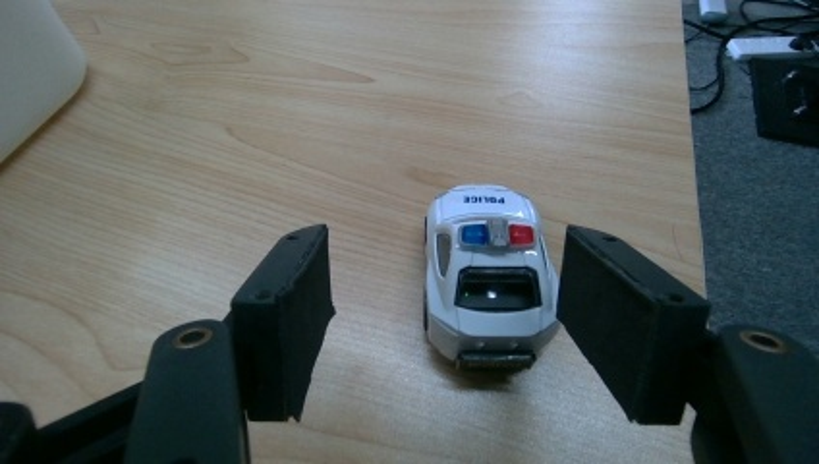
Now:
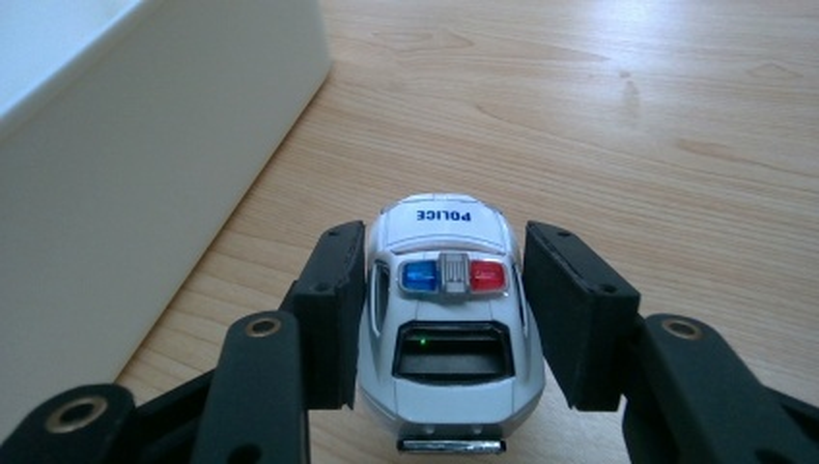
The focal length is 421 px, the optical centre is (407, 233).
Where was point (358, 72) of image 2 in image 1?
[119, 86]
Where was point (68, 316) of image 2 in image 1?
out of view
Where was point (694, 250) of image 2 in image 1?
[387, 287]
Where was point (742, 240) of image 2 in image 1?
hidden
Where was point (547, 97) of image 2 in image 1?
[301, 120]
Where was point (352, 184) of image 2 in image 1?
[66, 214]
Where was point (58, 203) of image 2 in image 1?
out of view
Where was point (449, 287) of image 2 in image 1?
moved
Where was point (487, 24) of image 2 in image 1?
[271, 38]
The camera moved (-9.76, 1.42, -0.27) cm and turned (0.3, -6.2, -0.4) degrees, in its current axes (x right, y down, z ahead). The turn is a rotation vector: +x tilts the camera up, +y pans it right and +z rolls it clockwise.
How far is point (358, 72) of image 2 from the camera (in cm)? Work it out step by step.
In image 1: (119, 86)
Lens distortion: small
With the camera's turn undone = (119, 86) rotated by (-0.3, 6.2, 0.4) degrees = (183, 96)
Parallax in x = 183 − 358 = -175 px
Pixels from centre = 183 − 407 = -224 px
Depth = (focal length × move right − pixels from centre × move ahead) ÷ parallax = (421 × (-9.76) − (-224) × (-0.27)) ÷ (-175) = (-4108.96 − 60.48) ÷ (-175) = -4169.44 ÷ (-175) = 23.8 cm
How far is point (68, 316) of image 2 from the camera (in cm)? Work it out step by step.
In image 1: out of view, so can't triangulate
Depth by eye ≈ 12.2 cm
